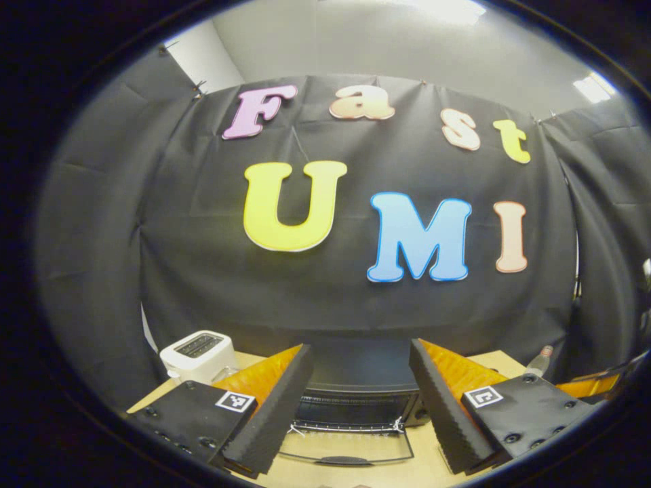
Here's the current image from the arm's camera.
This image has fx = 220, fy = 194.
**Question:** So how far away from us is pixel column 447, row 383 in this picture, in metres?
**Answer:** Looks like 0.073 metres.

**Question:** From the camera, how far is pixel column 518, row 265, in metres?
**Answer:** The depth is 0.590 metres.

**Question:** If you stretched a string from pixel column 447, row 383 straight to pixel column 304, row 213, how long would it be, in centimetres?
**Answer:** About 65.3 centimetres, straight-line.

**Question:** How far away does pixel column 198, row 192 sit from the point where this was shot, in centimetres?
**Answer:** Somewhere near 71.9 centimetres.

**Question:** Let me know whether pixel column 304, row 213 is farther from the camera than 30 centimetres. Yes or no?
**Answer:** yes

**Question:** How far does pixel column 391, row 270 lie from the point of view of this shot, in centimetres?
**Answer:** Around 65.2 centimetres.

